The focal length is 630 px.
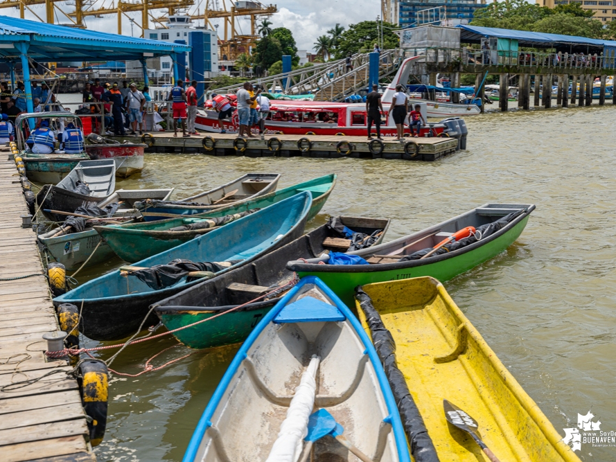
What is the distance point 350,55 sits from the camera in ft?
154

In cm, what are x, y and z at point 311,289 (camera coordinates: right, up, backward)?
(4, -66, -704)

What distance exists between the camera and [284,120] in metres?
25.2

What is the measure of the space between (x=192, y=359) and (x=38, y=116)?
34.7 feet

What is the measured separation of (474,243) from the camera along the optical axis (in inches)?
363

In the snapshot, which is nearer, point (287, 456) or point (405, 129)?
point (287, 456)

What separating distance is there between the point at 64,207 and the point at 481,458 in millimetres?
9120

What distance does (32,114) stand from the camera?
15.1 m

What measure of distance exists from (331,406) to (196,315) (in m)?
1.83

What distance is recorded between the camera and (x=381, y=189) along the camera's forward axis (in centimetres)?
1665

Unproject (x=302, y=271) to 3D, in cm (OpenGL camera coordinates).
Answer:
(-6, -47, -723)

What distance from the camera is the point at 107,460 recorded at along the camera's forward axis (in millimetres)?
5413

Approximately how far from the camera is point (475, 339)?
19.7 ft

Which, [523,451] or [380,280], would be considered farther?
[380,280]

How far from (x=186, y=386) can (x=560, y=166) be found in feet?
55.7

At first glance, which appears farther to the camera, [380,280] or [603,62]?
[603,62]

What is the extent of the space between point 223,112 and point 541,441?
21.6 meters

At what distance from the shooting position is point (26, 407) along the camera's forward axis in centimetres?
429

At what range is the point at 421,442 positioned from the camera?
4.62 meters

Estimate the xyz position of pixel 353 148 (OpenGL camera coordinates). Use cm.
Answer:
(152, 279, -2130)

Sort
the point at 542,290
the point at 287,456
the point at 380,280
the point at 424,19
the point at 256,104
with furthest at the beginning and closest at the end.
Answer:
the point at 424,19 → the point at 256,104 → the point at 542,290 → the point at 380,280 → the point at 287,456

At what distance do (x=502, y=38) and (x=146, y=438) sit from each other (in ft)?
143

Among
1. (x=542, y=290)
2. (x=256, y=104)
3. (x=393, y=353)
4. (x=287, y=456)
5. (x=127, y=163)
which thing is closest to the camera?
(x=287, y=456)
